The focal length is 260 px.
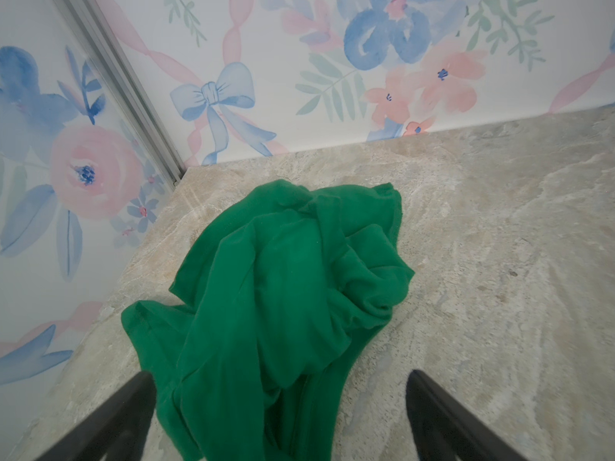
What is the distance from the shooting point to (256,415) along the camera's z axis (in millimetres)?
139

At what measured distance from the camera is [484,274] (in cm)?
23.3

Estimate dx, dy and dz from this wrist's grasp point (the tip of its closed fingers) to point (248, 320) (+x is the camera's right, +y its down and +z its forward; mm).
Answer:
(-25, -2, 58)

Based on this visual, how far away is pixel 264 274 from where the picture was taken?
17.4 cm

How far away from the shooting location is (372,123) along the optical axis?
411mm

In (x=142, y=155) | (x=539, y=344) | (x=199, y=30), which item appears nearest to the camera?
(x=539, y=344)

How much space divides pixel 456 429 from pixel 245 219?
0.689 ft

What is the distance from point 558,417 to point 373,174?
0.254 metres

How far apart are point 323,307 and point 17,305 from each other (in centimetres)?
32.6

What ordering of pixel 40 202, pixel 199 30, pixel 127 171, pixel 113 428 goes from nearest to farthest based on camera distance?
1. pixel 113 428
2. pixel 40 202
3. pixel 199 30
4. pixel 127 171

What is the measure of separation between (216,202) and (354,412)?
0.293m

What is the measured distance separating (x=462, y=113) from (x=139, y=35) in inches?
18.47

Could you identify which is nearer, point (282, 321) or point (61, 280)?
point (282, 321)

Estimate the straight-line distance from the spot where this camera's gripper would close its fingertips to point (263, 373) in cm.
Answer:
6.7

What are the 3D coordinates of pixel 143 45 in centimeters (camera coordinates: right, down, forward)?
(-23.7, -24.9, 35.3)

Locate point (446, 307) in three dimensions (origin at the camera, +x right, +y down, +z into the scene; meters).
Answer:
(0.110, 0.058, 0.219)

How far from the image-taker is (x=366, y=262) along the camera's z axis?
22.0 centimetres

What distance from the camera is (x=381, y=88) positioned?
37.8 cm

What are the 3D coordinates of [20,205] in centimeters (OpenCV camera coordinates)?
(-31.3, -2.6, 25.0)

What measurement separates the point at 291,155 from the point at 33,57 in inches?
13.10

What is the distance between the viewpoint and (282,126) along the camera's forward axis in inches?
16.65

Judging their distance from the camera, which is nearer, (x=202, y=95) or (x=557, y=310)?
(x=557, y=310)

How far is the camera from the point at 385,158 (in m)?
0.363

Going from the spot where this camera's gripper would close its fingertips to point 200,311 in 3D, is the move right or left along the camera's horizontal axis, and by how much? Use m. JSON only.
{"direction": "left", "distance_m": 0.057}

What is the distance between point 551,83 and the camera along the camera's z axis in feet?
1.204

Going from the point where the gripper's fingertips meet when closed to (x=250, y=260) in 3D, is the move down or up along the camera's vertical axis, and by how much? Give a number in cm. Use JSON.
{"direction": "up", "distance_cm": 3.3}
